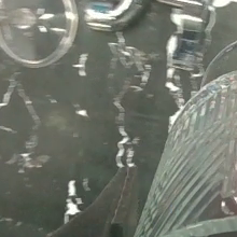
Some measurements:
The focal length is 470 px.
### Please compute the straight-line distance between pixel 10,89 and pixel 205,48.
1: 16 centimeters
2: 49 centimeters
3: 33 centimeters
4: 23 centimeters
1

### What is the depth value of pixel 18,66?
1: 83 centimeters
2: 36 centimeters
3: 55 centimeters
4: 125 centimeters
2

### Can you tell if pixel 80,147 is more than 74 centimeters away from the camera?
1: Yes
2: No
2

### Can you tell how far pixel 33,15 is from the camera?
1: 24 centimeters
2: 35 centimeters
2

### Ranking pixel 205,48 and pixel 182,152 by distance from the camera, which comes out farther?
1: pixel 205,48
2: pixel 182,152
1

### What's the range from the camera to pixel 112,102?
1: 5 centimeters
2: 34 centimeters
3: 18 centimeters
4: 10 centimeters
2

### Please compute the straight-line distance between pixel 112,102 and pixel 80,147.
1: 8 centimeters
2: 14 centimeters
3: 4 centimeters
3

